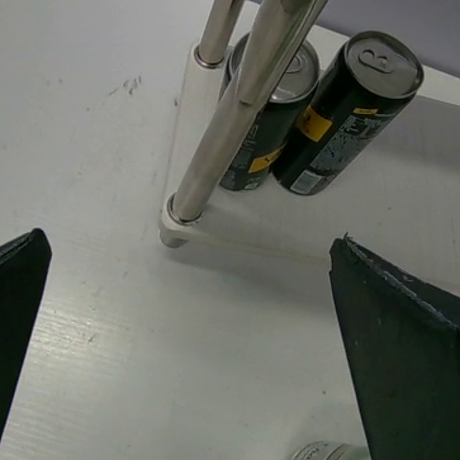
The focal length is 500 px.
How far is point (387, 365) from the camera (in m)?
0.102
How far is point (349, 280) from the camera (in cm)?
13.1
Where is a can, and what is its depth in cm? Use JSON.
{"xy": [374, 77], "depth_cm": 31.0}
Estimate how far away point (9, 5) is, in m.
0.521
